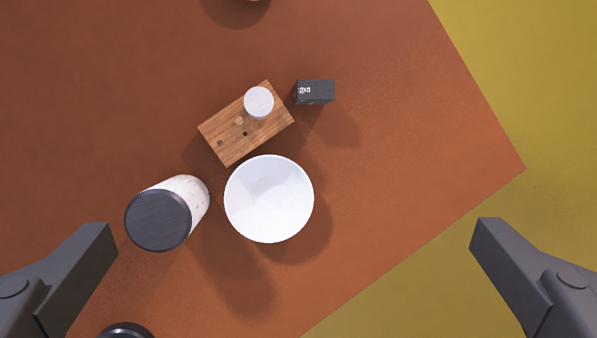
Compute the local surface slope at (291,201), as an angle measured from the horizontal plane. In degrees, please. 43 deg
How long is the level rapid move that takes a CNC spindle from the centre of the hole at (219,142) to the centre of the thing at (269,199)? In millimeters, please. 94 mm
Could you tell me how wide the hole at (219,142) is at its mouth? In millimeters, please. 8 mm
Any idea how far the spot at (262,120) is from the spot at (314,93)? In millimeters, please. 75 mm
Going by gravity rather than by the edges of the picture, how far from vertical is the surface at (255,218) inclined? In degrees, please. 44 deg
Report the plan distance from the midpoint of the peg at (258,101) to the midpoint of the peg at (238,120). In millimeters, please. 30 mm
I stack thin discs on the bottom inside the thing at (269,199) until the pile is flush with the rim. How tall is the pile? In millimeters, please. 39 mm
